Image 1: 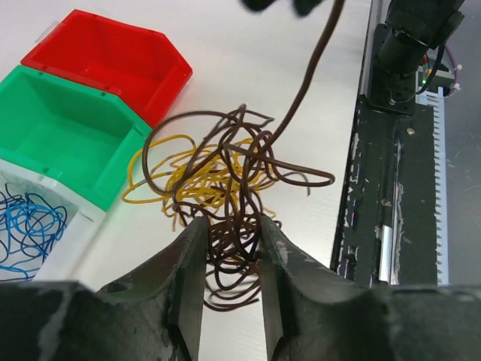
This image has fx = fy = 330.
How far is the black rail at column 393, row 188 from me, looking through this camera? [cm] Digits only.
42.8
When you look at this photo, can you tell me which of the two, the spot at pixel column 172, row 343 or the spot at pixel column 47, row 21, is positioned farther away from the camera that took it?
spot at pixel column 47, row 21
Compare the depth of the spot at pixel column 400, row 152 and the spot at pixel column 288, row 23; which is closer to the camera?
spot at pixel column 400, row 152
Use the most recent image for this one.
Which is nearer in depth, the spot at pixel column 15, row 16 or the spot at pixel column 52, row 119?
spot at pixel column 52, row 119
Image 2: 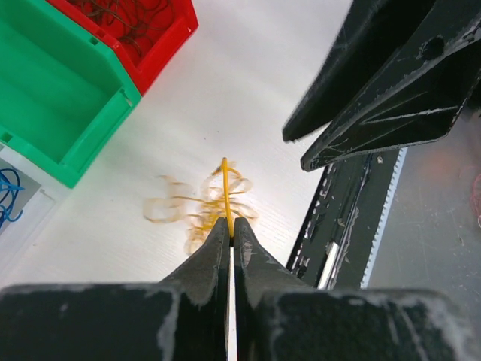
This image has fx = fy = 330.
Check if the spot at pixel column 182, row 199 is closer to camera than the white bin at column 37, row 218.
No.
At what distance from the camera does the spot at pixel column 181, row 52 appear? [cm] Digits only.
40.8
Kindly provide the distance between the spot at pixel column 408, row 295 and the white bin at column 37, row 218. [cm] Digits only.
32.1
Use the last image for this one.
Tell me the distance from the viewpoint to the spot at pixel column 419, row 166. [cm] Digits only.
55.5
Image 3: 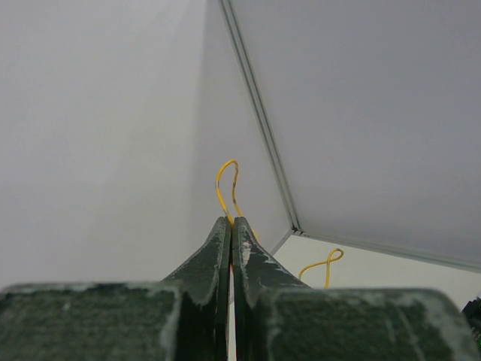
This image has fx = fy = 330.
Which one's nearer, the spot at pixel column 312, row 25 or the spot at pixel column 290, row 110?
spot at pixel column 312, row 25
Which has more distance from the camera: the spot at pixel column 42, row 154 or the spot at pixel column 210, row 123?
spot at pixel column 210, row 123
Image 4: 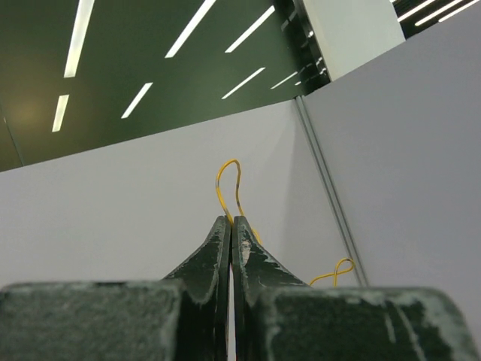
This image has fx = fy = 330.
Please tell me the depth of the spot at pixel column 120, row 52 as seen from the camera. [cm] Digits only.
308.9
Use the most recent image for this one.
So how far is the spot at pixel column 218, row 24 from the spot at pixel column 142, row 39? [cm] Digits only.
84.9
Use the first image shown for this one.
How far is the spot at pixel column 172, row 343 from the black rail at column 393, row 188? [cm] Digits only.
42.2
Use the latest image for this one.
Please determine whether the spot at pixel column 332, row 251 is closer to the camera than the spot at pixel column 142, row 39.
Yes.
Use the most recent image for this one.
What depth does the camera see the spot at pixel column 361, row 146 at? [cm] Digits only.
99.9
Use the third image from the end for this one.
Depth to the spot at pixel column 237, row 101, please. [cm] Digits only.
43.1
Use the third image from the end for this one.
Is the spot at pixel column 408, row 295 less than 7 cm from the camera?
Yes.
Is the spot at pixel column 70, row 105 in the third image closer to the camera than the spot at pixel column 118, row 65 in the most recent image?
Yes.
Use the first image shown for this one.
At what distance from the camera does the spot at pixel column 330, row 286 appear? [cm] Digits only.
7.2
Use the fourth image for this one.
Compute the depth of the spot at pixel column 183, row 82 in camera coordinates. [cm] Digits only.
364.4
